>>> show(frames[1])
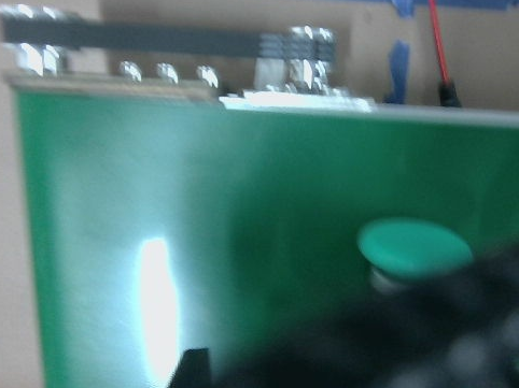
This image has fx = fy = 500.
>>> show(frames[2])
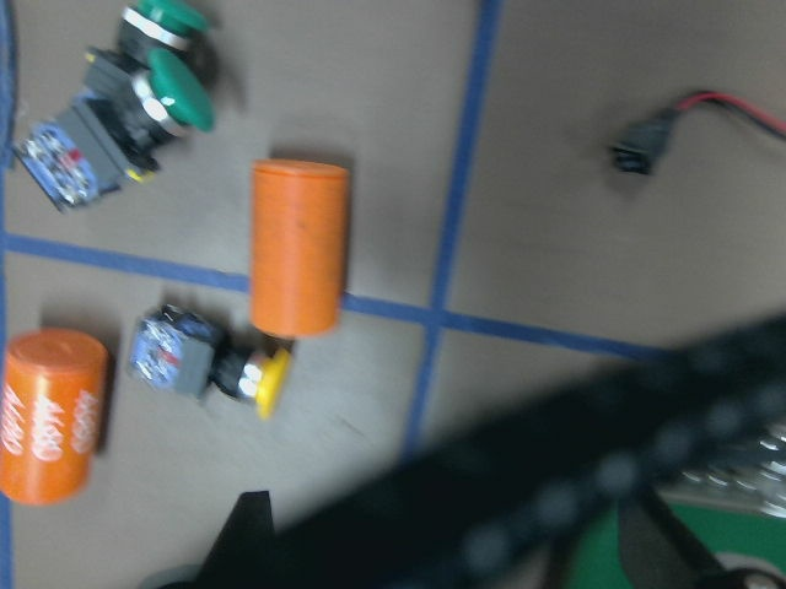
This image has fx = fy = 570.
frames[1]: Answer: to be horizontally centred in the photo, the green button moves left.
